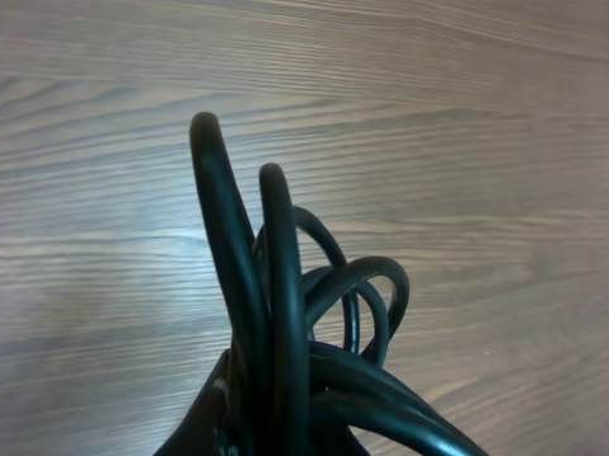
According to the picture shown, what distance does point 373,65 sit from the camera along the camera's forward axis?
1.399 ft

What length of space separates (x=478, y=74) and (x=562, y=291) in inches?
10.42

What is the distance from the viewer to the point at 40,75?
0.983 ft

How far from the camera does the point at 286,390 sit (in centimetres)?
7.2

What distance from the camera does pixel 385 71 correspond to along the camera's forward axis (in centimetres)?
43.2

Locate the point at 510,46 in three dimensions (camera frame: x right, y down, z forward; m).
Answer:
(0.247, -0.219, 0.513)

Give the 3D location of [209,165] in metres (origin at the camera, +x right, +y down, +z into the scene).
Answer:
(-0.018, -0.011, 0.075)

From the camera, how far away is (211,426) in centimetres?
6.1

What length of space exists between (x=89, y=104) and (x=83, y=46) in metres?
0.049

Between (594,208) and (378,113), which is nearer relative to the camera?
(378,113)

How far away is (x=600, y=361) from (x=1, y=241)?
23.99 inches

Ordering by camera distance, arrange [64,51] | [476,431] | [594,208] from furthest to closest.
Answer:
[594,208], [476,431], [64,51]

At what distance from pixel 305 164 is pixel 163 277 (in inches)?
6.31

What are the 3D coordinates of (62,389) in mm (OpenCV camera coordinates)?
(-170, 114, 277)

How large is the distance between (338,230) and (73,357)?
238 millimetres

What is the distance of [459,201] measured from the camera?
17.52 inches

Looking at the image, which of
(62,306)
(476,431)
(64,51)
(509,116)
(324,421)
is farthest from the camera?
(509,116)

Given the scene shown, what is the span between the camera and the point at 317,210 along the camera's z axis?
0.377 m

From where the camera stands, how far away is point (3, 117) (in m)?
0.286

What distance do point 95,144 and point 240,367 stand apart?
0.292 meters

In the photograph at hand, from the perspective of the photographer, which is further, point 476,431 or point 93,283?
point 476,431

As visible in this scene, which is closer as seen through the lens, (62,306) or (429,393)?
(62,306)

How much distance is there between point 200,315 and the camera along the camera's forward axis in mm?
322
